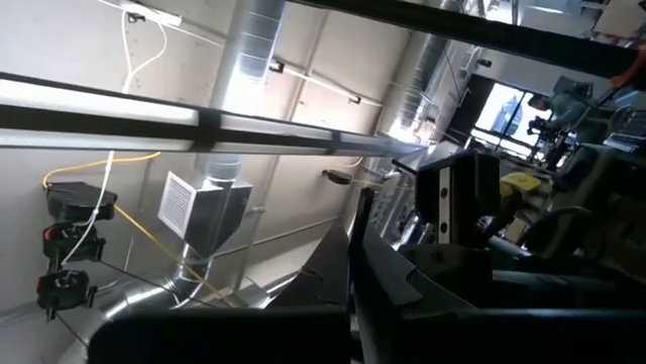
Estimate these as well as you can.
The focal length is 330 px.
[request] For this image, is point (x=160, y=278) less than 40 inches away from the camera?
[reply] no
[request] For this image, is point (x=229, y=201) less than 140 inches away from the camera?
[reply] yes
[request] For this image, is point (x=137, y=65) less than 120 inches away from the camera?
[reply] yes
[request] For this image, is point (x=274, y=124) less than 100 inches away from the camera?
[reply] yes
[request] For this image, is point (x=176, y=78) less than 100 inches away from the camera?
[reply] yes
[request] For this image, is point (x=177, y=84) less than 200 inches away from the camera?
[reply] yes
